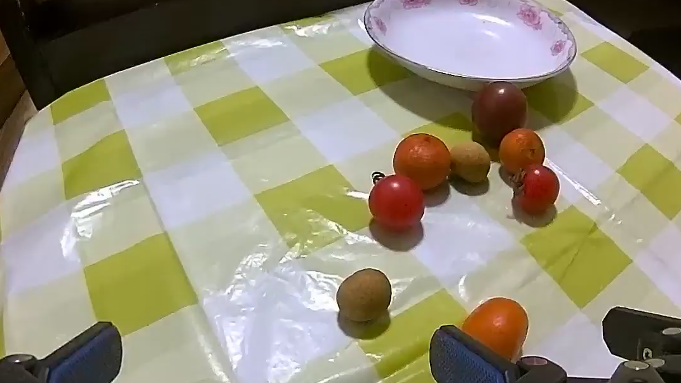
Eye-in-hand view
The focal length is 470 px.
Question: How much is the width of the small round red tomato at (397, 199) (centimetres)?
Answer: 3.0

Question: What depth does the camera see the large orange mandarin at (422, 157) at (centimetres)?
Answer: 25.4

